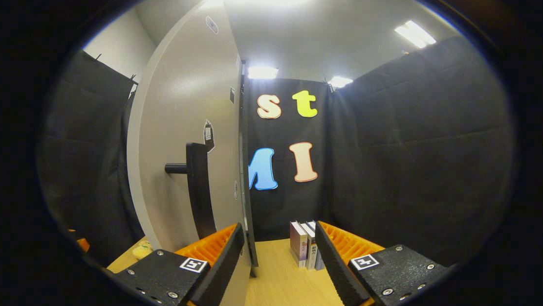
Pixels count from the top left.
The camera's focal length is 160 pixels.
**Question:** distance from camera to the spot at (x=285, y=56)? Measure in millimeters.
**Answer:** 1951 millimeters

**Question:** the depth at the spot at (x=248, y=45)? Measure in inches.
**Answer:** 67.0 inches

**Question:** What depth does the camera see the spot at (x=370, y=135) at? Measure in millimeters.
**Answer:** 788 millimeters

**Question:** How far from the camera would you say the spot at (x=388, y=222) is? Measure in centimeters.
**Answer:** 59.7 centimeters

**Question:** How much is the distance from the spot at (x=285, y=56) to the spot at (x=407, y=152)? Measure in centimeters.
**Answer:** 220.5 centimeters

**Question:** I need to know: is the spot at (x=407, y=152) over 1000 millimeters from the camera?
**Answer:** Nope

